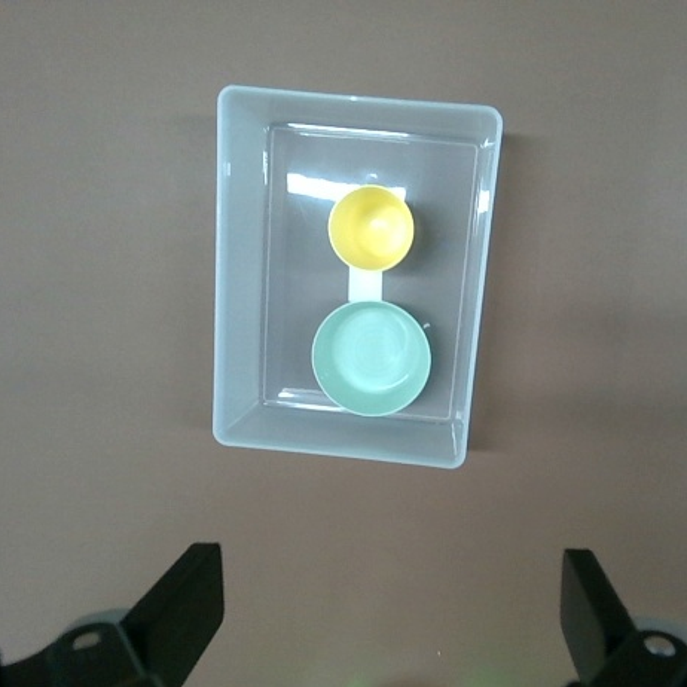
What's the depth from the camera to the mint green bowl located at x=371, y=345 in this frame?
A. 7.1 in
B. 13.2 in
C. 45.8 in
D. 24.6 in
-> D.
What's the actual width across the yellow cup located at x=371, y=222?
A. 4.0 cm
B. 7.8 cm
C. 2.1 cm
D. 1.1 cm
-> B.
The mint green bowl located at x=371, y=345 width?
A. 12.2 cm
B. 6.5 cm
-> A.
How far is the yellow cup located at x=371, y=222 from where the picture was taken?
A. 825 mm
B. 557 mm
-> B.
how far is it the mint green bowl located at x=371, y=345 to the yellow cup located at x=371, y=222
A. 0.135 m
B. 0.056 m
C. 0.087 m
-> A.
